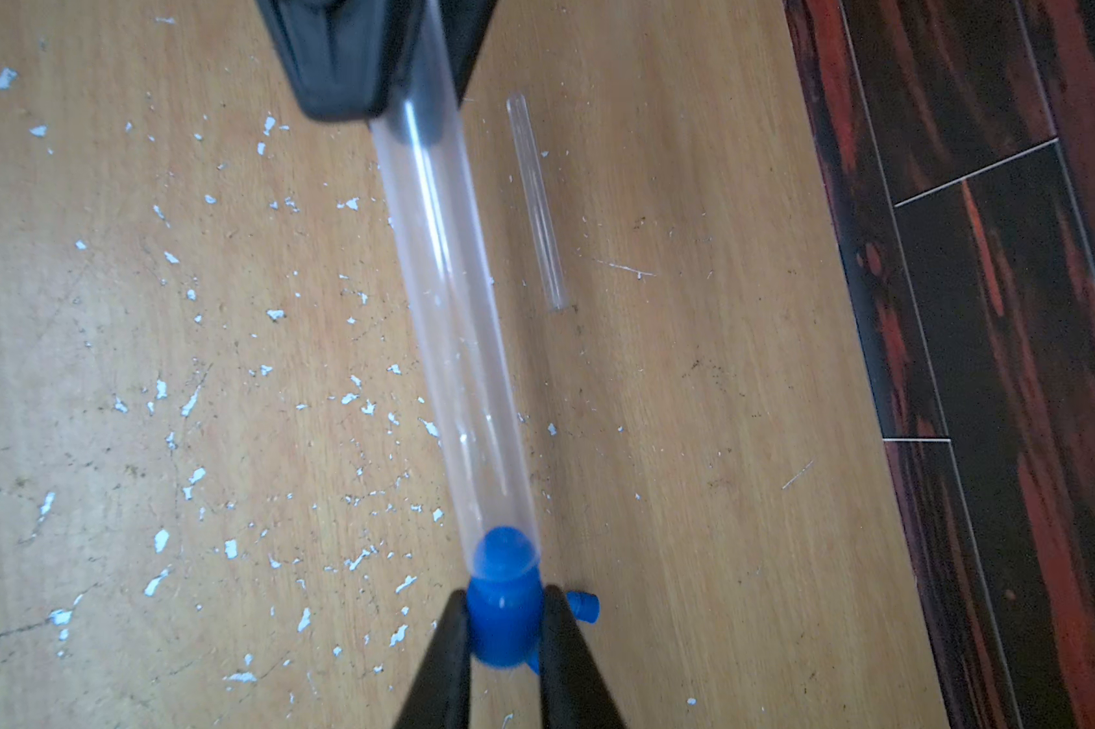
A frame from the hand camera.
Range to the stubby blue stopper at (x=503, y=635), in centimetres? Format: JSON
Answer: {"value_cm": 8.5}
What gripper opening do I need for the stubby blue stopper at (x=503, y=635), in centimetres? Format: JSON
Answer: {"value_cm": 1.5}
